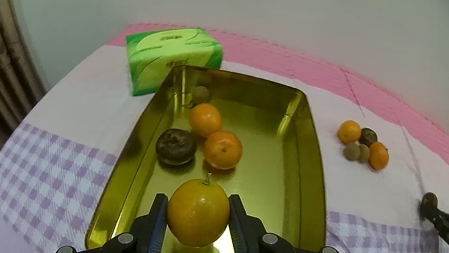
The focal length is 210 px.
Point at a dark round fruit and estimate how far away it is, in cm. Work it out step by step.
Location: (176, 145)
Edge pixels: (156, 143), (195, 151)
Size in the image = √((195 − 156)² + (151 − 143)²) = 40 px
Physical size ≈ 4.1 cm
Distance = focal length × physical size ÷ size in the image = 210 × 4.1 ÷ 40 = 21.5 cm
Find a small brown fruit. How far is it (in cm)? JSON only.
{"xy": [351, 151], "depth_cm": 22.4}
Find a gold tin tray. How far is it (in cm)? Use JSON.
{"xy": [278, 176], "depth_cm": 21.4}
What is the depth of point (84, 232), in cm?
16.6
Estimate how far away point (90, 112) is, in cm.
26.1
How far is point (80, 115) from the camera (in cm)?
25.8
